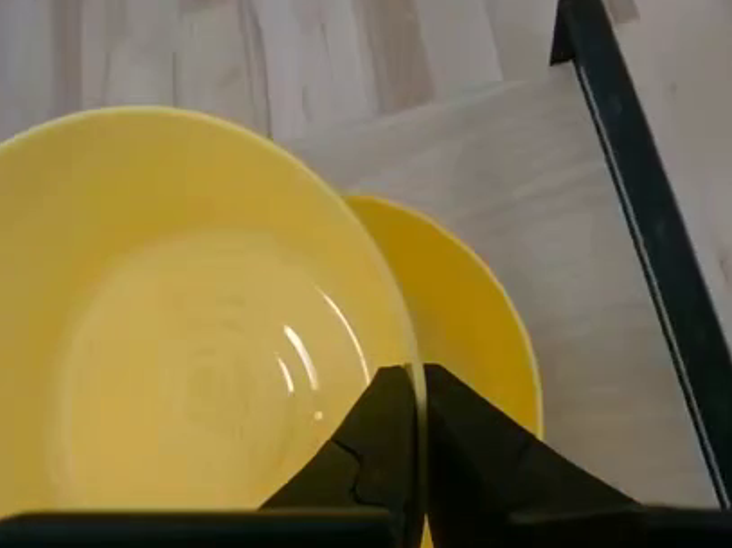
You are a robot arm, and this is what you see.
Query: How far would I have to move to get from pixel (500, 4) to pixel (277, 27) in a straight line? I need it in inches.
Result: ~6.2 in.
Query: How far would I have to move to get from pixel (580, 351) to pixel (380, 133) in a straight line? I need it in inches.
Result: ~4.2 in.
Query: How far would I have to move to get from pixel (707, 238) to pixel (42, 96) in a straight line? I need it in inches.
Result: ~18.9 in.
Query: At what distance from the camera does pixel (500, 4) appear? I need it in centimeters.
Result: ~38.6 cm.
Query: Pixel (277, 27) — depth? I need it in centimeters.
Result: ~42.4 cm.
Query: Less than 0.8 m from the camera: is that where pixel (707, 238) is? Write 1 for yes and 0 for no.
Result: 1
